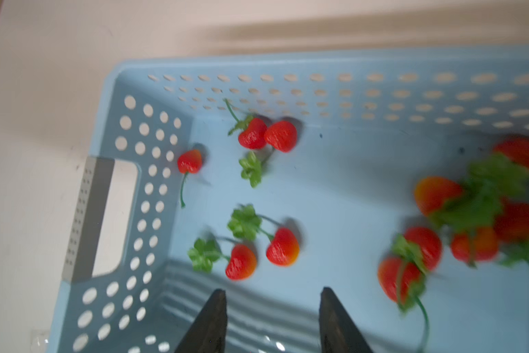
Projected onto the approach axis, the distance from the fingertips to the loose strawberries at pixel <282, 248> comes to 7.2 centimeters.
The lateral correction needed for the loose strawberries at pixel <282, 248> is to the right.
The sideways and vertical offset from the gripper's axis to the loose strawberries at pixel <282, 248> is 1.3 centimeters to the right and 3.9 centimeters down.
